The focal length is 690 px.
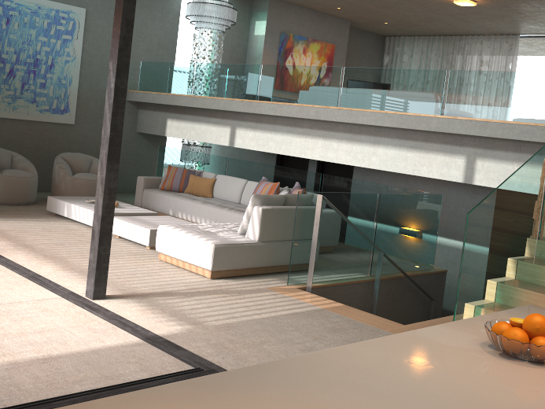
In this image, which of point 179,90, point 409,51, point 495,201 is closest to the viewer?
point 495,201

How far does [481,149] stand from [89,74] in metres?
7.43

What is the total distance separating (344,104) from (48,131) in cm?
556

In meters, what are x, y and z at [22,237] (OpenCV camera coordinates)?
(-2.88, 0.38, 8.12)

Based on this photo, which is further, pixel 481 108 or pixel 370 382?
pixel 481 108

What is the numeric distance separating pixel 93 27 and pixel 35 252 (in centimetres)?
620

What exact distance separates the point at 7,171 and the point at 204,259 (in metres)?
4.81

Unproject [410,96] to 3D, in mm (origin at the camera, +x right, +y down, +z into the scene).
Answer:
(1747, -1372, 8713)

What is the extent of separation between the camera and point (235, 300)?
20.9ft

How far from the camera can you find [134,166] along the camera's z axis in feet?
44.1

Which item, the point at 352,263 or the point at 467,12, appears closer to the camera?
the point at 352,263

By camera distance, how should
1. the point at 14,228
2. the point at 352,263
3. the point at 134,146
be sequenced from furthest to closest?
the point at 134,146 > the point at 14,228 > the point at 352,263

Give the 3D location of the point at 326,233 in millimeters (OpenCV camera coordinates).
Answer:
(588, 308, 7526)

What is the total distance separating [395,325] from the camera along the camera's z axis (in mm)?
6159

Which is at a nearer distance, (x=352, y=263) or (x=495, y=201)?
(x=495, y=201)

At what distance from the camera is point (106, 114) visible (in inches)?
227

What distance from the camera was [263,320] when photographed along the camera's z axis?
5.85 meters

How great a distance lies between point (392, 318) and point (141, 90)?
277 inches

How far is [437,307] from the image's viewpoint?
9121 mm

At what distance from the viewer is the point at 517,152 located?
777 cm

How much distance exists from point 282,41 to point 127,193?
469 cm

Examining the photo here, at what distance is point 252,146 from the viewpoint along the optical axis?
11.0m

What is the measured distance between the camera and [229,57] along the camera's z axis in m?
14.6
